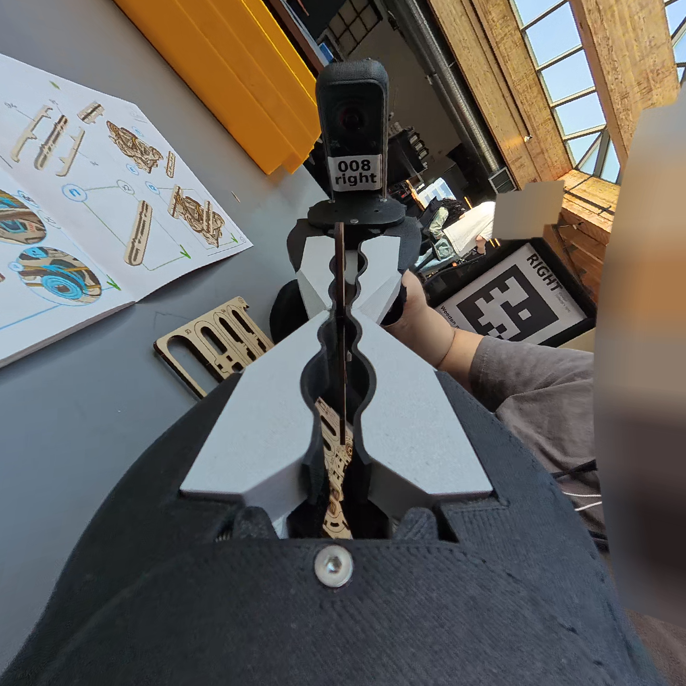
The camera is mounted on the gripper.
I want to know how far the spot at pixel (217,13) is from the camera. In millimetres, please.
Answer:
318 millimetres
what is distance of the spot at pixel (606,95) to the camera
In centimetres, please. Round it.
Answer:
319 centimetres
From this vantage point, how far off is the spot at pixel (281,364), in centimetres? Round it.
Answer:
10 centimetres
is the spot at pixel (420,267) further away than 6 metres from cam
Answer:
no
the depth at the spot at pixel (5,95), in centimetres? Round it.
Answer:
16 centimetres
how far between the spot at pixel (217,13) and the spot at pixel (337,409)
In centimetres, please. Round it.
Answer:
40 centimetres
